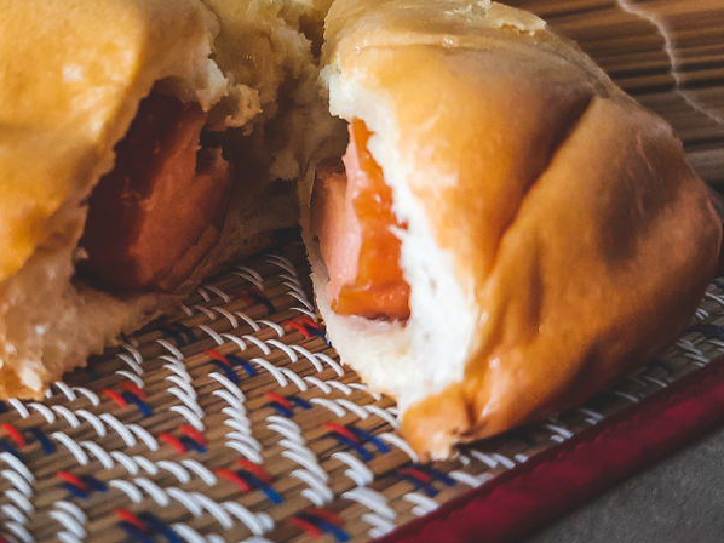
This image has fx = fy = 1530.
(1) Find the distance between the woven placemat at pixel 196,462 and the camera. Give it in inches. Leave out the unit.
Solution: 6.9
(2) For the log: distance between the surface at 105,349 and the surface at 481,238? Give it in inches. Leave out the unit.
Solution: 2.1
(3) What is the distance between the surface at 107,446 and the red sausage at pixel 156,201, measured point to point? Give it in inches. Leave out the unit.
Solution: 1.3
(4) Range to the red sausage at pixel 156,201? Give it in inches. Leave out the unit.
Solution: 7.7
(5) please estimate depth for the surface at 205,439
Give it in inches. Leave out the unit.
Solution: 7.1
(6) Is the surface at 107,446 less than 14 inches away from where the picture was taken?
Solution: Yes
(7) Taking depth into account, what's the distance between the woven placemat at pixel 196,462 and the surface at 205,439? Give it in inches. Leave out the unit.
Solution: 0.2
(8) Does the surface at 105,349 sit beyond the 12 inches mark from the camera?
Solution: No
